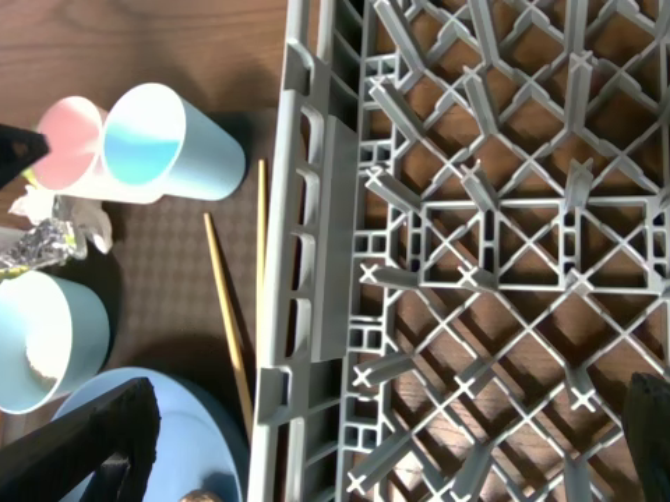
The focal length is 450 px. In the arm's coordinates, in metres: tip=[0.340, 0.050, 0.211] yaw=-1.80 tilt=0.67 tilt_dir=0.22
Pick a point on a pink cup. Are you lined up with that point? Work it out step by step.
Pink cup: at (70, 172)
Spot straight below the gripper: (501, 352)
Gap right in the image ≈ -0.311 m
Gap up in the image ≈ 0.131 m
Image right, in the arm's axes = (cos(yaw), sin(yaw)) = (cos(-1.80), sin(-1.80)) = (-0.227, -0.974)
Image up, in the arm's axes = (-sin(yaw), cos(yaw)) = (0.974, -0.227)
Move = gap right × image right + gap up × image up = -0.311 × (-0.227, -0.974) + 0.131 × (0.974, -0.227) = (0.198, 0.273) m
Target = tip + move = (0.340, 0.050) + (0.198, 0.273) = (0.538, 0.323) m
Distance to move = √(0.198² + 0.273²) = 0.337 m
Lined up (within 0.02 m)? 0.337 ≥ 0.02, so no
